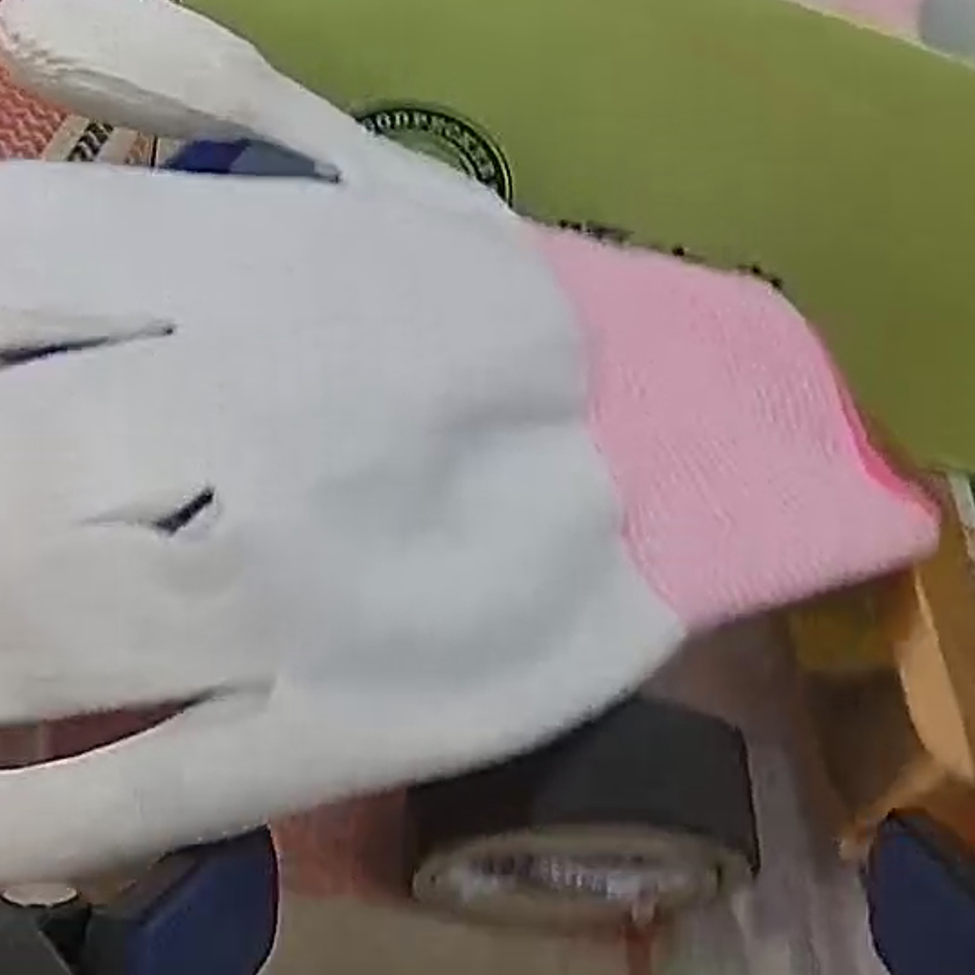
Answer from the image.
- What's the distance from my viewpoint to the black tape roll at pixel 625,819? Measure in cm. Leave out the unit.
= 16.3
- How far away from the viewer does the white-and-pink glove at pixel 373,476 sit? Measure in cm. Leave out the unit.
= 15.8
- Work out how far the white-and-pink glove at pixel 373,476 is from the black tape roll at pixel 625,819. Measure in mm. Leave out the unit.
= 52
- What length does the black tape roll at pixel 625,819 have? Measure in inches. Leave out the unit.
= 1.7
